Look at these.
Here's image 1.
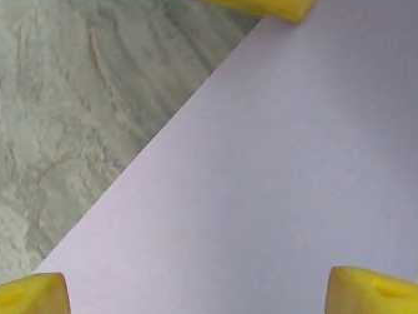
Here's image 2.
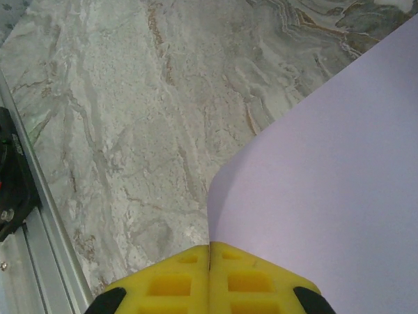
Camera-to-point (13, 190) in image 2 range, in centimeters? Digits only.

29.7

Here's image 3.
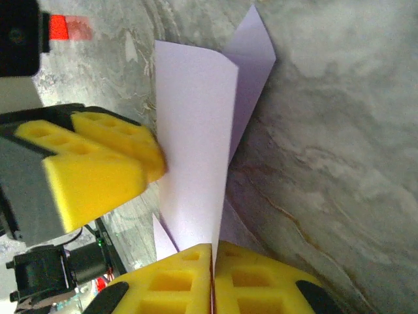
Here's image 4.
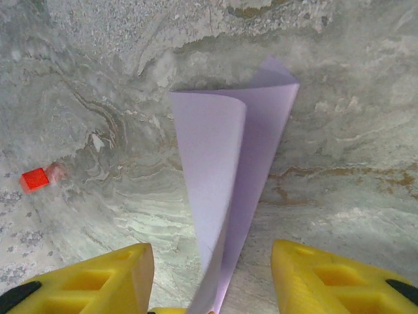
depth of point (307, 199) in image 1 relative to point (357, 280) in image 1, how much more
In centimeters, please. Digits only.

9.4

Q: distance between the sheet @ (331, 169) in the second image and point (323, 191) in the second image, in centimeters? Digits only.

1.3

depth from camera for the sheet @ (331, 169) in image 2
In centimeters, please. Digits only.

15.2

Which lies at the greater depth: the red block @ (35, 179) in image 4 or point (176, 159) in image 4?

red block @ (35, 179) in image 4

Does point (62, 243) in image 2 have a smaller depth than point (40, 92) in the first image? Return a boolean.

False

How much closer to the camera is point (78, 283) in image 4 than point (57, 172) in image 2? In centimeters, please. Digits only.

21.4

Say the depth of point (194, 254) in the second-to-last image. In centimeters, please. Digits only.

8.1

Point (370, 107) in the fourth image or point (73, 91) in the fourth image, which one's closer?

point (370, 107) in the fourth image

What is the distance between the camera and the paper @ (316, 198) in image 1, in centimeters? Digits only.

18.0

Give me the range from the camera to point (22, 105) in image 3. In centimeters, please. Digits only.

14.4

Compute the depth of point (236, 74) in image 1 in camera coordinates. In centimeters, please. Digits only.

18.9

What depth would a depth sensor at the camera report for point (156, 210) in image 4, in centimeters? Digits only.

22.1

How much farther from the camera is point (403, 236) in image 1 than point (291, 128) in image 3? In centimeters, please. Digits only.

11.0

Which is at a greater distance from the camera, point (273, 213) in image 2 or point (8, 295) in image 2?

point (8, 295) in image 2

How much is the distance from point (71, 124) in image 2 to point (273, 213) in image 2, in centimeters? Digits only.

24.2

